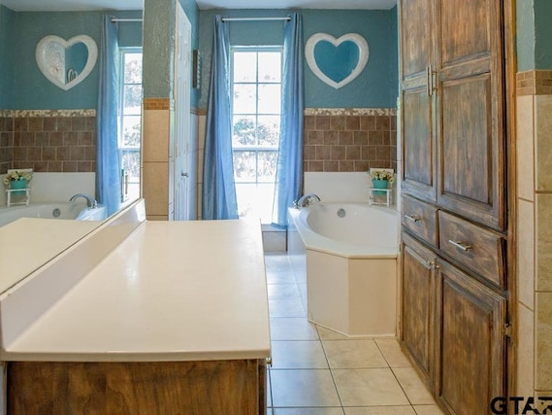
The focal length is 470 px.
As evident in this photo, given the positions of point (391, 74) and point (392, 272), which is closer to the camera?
point (392, 272)

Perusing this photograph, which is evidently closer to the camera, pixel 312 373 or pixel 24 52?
pixel 24 52

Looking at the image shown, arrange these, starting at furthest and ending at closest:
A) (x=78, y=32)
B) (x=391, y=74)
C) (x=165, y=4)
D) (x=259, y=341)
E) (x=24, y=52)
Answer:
(x=391, y=74), (x=165, y=4), (x=78, y=32), (x=24, y=52), (x=259, y=341)

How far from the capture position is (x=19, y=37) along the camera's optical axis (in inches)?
43.0

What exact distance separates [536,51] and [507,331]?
850 millimetres

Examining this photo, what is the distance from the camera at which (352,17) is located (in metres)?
4.88

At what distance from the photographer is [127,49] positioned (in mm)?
2122

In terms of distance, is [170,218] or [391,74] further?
[391,74]

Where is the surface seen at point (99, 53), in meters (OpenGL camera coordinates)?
(-0.61, 0.53, -1.63)

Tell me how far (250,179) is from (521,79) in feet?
12.8

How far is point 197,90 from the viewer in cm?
475

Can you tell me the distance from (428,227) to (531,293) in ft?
2.65

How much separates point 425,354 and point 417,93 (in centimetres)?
126

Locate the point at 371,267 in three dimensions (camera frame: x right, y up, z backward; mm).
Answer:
(569, -360, -2816)

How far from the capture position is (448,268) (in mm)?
1923

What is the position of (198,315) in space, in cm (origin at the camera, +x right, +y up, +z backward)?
(-17, -24, -104)

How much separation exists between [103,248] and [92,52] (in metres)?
0.66

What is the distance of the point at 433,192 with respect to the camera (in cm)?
210

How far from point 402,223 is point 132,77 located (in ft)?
5.36

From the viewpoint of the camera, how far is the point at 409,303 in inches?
98.3

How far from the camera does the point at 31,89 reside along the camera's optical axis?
3.82 ft

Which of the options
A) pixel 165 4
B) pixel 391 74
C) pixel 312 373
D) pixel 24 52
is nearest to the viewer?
pixel 24 52

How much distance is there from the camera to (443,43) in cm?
197
